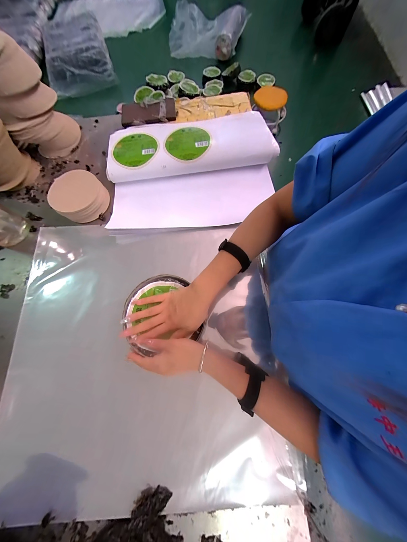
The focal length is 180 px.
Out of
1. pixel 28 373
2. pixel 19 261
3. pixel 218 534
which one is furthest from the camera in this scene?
pixel 19 261

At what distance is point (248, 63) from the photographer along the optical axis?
65.24 inches

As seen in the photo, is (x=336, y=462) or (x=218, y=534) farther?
(x=218, y=534)

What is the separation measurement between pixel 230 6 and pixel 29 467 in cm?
267.8

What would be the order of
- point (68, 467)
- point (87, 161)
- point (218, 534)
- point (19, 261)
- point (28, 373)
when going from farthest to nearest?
point (87, 161) → point (19, 261) → point (28, 373) → point (68, 467) → point (218, 534)

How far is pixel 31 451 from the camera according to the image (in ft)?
1.19

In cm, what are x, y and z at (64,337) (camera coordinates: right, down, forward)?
(-34.5, 16.4, 44.7)

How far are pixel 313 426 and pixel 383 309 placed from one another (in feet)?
0.72

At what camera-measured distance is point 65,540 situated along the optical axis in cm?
32.1

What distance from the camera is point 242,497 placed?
12.76 inches

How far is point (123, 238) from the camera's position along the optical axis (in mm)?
502

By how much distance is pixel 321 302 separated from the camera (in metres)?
0.22

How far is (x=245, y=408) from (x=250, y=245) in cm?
28.7

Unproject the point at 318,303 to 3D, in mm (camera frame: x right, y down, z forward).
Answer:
(141, 40, 221)

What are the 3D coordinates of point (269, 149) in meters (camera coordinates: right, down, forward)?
(0.198, -0.361, 0.537)

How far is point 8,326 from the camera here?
446 mm

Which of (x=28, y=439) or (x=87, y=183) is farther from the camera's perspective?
(x=87, y=183)

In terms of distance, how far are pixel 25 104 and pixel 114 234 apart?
0.44 m

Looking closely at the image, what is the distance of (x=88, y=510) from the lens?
33.0 centimetres

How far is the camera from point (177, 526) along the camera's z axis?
1.057 feet

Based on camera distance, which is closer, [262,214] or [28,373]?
[262,214]

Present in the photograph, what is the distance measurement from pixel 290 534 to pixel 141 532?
0.848ft

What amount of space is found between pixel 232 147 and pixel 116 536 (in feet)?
3.00
